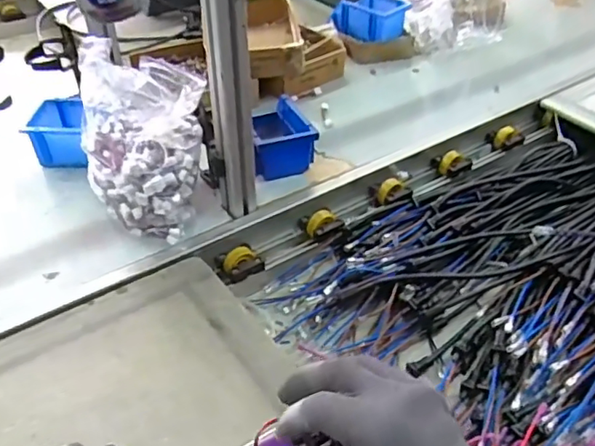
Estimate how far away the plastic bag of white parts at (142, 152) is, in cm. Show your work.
Edges: (143, 59), (134, 234)
Real span ≈ 23.7 cm
Span in pixels = sqrt((143 - 134)^2 + (234 - 59)^2) = 175 px
Focal length ≈ 560 px
Depth = focal length * real span / span in pixels = 560 * 23.7 / 175 = 75.8 cm
